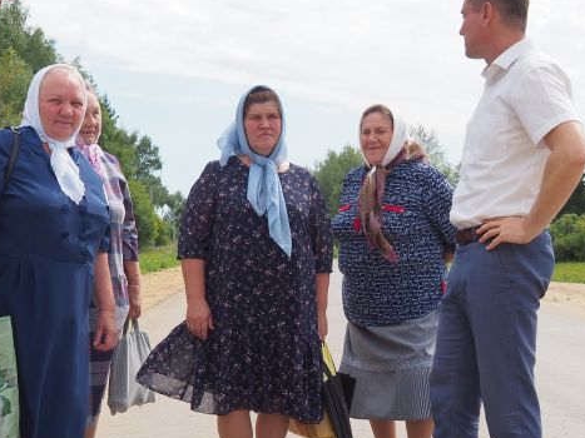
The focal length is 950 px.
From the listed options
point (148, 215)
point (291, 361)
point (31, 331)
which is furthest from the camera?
point (148, 215)

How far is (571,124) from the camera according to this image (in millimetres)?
3931

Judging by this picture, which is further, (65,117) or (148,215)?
(148,215)

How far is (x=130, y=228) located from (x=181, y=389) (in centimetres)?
108

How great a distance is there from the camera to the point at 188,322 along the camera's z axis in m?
4.83

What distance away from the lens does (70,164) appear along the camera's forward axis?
4.26 m

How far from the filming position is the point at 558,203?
12.7 ft

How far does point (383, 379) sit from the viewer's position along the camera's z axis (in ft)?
16.8

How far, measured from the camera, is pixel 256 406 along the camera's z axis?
4705 mm

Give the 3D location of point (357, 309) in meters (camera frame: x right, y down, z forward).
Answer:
(0.36, 0.51, 5.24)

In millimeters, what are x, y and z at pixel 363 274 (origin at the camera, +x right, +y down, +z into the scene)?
(394, 309, 5221)

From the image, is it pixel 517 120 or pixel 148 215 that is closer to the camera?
pixel 517 120

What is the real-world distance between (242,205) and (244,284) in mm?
394

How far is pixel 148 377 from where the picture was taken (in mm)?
4875

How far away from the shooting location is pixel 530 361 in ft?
13.4

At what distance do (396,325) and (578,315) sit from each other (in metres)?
12.8

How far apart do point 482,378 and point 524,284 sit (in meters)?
0.45

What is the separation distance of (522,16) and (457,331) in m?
1.41

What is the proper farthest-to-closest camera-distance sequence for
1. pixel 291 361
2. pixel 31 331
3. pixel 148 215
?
pixel 148 215, pixel 291 361, pixel 31 331

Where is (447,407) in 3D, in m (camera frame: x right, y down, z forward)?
(0.71, 0.86, 4.29)

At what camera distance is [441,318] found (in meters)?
4.38

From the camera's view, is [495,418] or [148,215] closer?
[495,418]

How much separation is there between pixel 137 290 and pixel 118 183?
624 millimetres
